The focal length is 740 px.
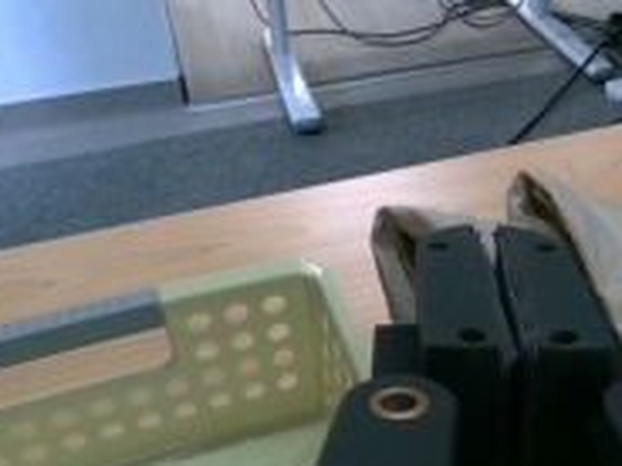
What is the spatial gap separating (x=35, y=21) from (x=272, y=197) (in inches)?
54.31

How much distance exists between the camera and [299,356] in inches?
12.69

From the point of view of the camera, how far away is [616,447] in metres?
0.06

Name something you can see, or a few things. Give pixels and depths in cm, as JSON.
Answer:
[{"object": "basket", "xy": [49, 346], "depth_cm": 29.1}]

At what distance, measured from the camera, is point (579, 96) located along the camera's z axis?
1.77m

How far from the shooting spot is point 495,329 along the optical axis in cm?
7.9

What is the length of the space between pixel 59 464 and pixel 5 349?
64mm

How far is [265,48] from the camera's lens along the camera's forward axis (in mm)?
2073

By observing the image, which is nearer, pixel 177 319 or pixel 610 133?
pixel 177 319

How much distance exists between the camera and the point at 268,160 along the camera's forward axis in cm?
167.1

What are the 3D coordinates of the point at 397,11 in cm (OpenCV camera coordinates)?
(26.8, -67.5, 223.3)

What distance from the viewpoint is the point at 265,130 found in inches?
69.82

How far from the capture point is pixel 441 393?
0.230 ft

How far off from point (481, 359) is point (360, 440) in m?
0.02

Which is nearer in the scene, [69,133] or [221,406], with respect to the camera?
[221,406]

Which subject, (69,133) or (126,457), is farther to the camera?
(69,133)

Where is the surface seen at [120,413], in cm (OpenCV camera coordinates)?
(-7.7, 7.5, 31.5)
